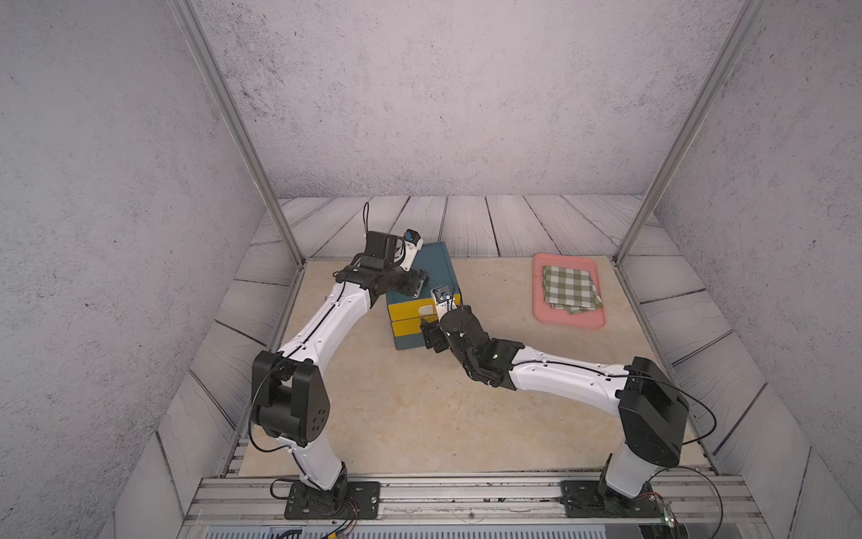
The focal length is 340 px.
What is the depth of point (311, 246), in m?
1.233
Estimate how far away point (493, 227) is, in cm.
117.9
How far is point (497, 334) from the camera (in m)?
1.044
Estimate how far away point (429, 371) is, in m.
0.950
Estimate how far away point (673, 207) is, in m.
0.997
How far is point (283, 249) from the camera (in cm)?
119.8
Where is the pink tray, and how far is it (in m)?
(595, 318), 1.064 m
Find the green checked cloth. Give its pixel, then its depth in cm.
(568, 289), 112.7 cm
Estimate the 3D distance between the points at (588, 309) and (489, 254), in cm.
39.5
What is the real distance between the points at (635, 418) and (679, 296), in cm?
70.8
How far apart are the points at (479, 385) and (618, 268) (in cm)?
73.8
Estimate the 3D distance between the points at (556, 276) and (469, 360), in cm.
66.3
